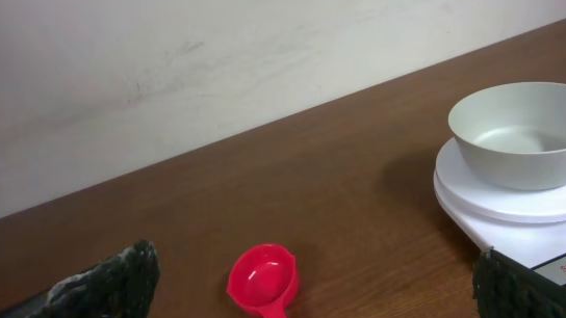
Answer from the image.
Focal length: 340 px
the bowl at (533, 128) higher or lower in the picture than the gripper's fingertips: higher
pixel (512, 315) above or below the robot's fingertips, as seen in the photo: below
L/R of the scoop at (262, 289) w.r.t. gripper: left
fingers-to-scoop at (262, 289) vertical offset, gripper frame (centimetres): 17.9 down
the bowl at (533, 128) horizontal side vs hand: right
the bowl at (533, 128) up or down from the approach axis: down
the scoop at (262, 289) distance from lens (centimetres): 30.6
